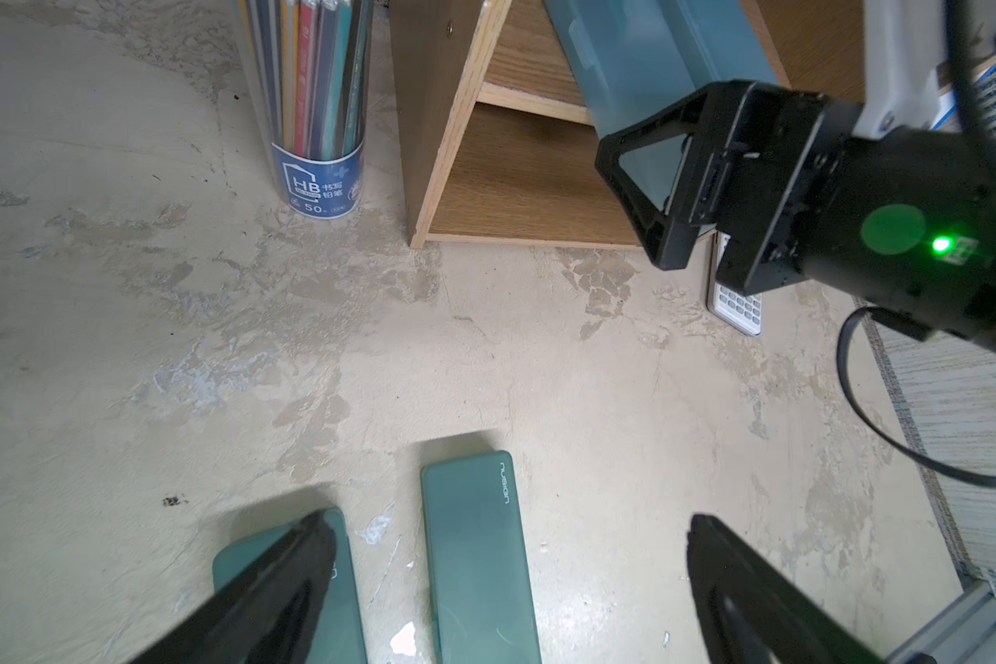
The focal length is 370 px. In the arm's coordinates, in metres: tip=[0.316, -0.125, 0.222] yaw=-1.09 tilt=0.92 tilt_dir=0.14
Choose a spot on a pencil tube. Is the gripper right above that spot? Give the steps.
Pencil tube: pixel (311, 33)
Spot straight below the gripper: (402, 498)
Offset right in the image ≈ -0.083 m
Offset up in the image ≈ 0.193 m
Image right, in the arm's axes = (cos(yaw), sin(yaw)) = (cos(-1.09), sin(-1.09)) = (0.462, -0.887)
Image up, in the arm's axes = (-sin(yaw), cos(yaw)) = (0.887, 0.462)
Move = offset right × image right + offset up × image up = -0.083 × (0.462, -0.887) + 0.193 × (0.887, 0.462) = (0.133, 0.163) m
Target = tip + move = (0.316, -0.125) + (0.133, 0.163) = (0.449, 0.038) m
Length of the move = √(0.133² + 0.163²) = 0.210 m
Lined up (within 0.02 m)? 0.210 ≥ 0.02, so no
